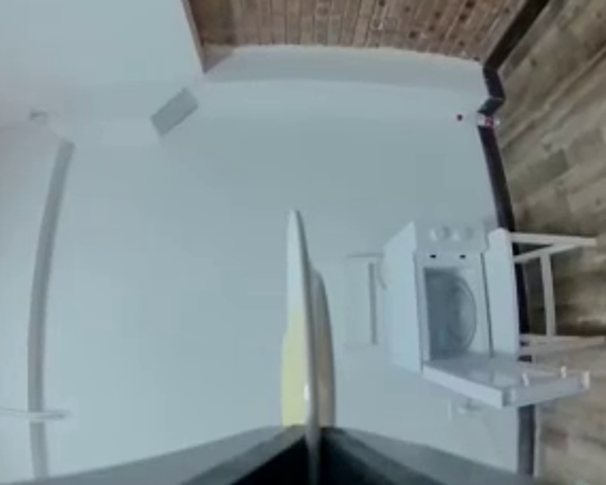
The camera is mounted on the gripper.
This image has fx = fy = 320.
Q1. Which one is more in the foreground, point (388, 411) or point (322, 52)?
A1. Point (388, 411)

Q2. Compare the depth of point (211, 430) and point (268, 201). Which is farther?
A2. Point (268, 201)

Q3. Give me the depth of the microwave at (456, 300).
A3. Approximately 100.2 centimeters

